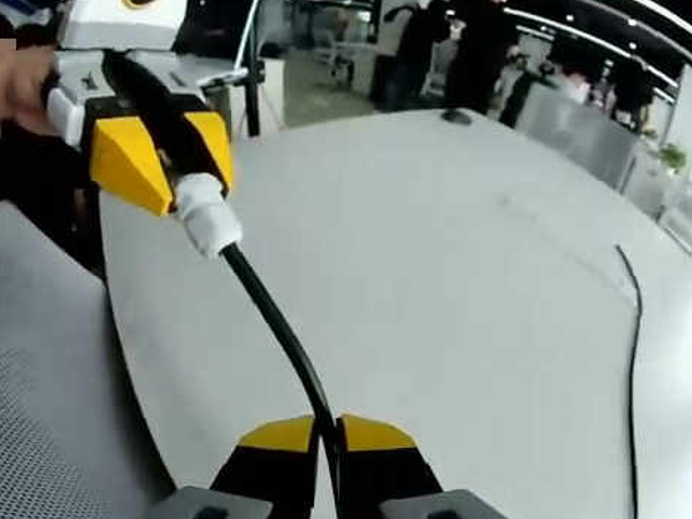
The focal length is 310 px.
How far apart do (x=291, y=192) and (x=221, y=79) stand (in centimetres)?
28.6

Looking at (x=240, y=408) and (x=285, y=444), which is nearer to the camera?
(x=285, y=444)

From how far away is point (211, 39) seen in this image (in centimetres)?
55.8

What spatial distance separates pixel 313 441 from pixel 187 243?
1.075 ft

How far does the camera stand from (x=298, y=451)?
74 mm

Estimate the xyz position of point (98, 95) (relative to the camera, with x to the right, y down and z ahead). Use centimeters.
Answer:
(-10.5, -7.3, 9.1)

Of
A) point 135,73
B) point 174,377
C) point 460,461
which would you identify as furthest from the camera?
point 174,377

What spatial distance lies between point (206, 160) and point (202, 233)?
4.0cm

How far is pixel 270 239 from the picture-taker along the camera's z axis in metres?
0.365

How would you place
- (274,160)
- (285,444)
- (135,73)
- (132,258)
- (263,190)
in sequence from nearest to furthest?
(285,444) → (135,73) → (132,258) → (263,190) → (274,160)

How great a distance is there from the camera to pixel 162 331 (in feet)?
0.826

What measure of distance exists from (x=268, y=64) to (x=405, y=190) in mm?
1666

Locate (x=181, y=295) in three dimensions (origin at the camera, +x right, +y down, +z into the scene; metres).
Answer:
(-0.167, 0.037, 0.287)

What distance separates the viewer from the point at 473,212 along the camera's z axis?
45.9 cm

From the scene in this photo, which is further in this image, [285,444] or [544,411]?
[544,411]

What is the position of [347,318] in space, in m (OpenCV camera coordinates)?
(0.002, 0.054, 0.290)

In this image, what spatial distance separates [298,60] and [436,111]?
14.661 feet

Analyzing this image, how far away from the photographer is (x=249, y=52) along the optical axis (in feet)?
1.904

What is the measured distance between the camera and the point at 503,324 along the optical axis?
0.299 m

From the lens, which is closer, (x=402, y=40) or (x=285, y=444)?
(x=285, y=444)

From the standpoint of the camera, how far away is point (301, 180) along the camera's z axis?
48.0 centimetres

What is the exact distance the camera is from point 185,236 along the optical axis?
0.355m

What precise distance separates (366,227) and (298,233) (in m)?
0.087
